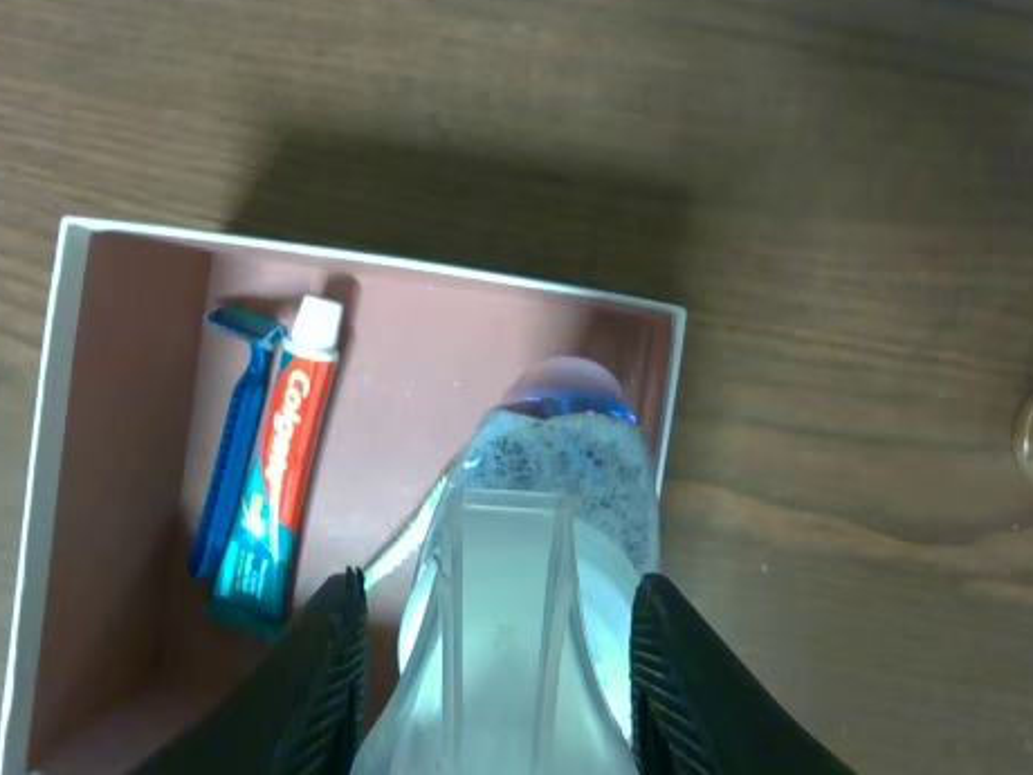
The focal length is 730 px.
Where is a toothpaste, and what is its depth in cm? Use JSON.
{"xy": [254, 573], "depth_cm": 30.1}
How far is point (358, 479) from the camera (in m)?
0.306
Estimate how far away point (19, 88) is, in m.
0.318
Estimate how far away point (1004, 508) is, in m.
0.279
